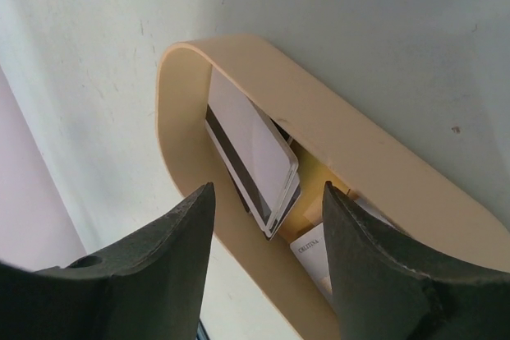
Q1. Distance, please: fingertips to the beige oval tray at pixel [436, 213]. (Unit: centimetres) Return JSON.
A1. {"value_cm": 6.5}

